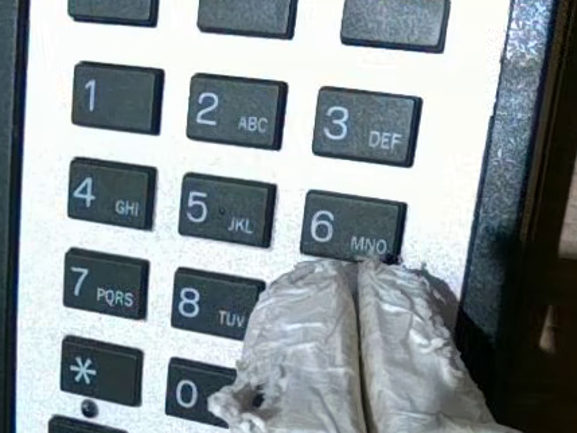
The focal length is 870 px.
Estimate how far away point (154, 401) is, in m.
0.145
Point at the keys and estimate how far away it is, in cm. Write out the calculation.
Location: (232, 136)
Edges: (188, 105), (283, 116)
Size in pixels = sqrt((283 - 188)**2 + (116 - 105)**2) = 96 px
Real size ~ 1.5 cm
Distance = focal length * real size / size in pixels = 870 * 1.5 / 96 = 13.6 cm
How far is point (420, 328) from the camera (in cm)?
10.6
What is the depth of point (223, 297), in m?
0.137
